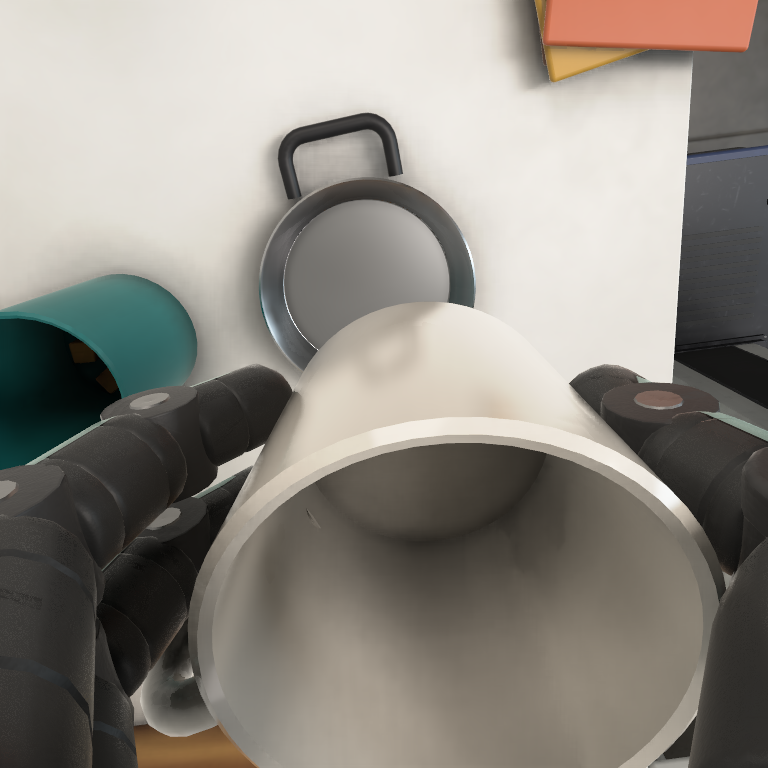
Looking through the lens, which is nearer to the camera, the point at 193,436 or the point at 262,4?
the point at 193,436

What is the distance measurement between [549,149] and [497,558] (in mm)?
314

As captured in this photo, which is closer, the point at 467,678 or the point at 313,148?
the point at 467,678

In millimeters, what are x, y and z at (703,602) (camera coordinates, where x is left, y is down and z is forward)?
(-51, 35, 87)

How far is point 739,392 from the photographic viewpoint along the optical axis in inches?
35.99

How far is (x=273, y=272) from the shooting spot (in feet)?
1.243

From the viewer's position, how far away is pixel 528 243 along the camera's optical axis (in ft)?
1.309

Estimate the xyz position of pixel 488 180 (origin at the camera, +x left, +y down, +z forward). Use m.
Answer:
(-0.074, -0.144, 0.383)

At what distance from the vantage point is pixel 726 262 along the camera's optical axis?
1.091 meters

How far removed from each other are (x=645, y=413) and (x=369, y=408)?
0.067 metres

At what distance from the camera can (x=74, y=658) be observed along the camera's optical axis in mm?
63

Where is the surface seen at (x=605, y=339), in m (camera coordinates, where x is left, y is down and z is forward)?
(-0.174, -0.035, 0.427)

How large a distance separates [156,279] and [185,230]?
4.2 cm

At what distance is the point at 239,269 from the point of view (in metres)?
0.395

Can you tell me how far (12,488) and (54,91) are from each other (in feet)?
1.212

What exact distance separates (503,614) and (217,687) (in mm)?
82

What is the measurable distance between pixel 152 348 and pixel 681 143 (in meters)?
0.383

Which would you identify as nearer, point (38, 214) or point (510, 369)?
point (510, 369)

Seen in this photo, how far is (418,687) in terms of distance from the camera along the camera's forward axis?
0.435 feet

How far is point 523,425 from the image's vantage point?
0.076 m

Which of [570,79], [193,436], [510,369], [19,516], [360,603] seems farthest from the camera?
[570,79]

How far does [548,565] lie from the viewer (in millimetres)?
148

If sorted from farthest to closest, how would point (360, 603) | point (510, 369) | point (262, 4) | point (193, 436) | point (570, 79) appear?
point (570, 79) → point (262, 4) → point (360, 603) → point (193, 436) → point (510, 369)
